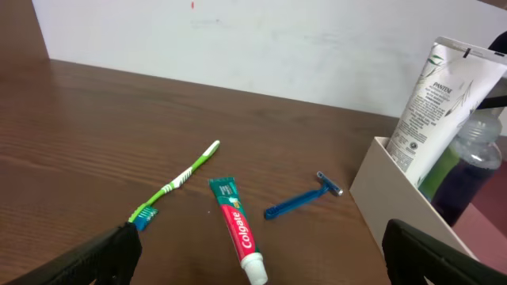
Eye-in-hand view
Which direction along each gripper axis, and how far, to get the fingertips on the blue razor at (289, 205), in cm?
4 right, 14 down and 18 forward
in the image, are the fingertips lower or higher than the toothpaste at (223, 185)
Lower.
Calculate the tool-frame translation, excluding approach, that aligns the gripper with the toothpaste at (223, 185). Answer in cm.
4 left and 12 down
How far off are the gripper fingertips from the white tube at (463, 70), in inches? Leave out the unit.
10
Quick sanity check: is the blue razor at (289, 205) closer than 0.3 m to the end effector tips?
Yes.
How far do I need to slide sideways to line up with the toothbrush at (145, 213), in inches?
5 left
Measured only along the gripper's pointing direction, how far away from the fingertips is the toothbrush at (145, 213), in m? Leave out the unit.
0.14
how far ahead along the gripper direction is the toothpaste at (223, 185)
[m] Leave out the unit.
0.20
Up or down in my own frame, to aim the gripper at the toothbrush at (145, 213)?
down
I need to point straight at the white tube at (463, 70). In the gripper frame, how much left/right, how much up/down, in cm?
19 right and 3 up
